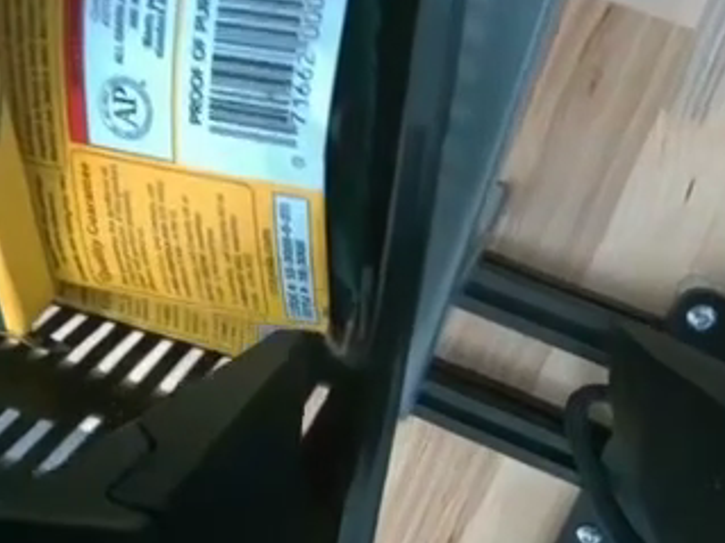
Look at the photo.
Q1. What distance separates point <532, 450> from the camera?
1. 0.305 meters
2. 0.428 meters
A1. 1

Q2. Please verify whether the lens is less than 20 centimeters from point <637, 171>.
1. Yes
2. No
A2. 2

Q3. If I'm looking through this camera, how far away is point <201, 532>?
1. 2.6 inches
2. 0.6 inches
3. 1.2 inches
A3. 1

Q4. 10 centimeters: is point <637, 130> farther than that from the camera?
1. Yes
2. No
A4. 1

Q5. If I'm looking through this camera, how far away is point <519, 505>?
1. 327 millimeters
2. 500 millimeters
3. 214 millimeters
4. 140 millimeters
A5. 1

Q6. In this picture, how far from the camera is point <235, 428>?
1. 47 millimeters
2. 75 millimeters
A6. 2

